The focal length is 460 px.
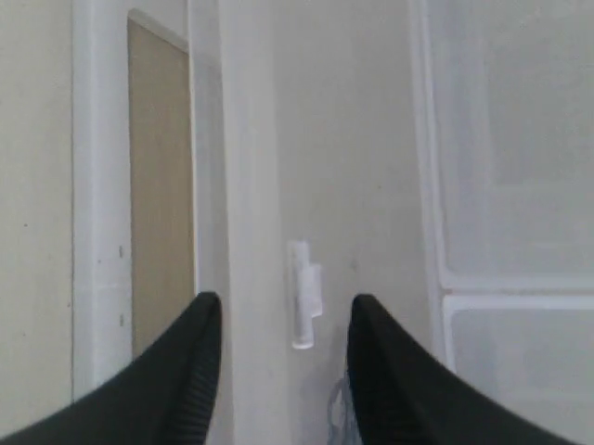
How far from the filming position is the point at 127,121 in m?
0.222

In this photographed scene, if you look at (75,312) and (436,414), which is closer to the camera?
(436,414)

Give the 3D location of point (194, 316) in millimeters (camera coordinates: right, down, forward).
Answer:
(-22, 25, 100)

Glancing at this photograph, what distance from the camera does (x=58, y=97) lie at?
0.197 meters

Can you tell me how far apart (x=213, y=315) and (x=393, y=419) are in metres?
0.043

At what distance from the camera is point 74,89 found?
20.3cm

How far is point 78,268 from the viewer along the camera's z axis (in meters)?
0.194

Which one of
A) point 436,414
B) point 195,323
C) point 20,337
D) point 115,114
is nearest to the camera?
point 436,414

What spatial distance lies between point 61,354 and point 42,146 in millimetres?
85

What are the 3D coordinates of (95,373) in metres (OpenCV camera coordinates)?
(-0.086, 0.073, 0.197)

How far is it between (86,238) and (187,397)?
0.140 metres

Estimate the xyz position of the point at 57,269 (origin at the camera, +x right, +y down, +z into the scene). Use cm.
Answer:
(-9.8, 2.7, 18.9)

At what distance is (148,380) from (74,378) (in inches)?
5.50

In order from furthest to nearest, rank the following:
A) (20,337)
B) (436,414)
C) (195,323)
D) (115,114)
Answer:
(115,114) → (20,337) → (195,323) → (436,414)

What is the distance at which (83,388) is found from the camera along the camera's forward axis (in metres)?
0.193

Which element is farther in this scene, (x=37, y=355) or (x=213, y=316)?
(x=37, y=355)

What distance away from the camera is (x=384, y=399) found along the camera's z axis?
0.283 feet

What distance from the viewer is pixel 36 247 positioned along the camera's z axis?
0.181 meters

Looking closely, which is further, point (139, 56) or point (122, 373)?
point (139, 56)

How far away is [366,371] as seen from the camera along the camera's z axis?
100mm

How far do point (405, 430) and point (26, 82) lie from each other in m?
0.186

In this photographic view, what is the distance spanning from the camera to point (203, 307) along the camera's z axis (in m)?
0.105

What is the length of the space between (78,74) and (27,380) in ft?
0.417
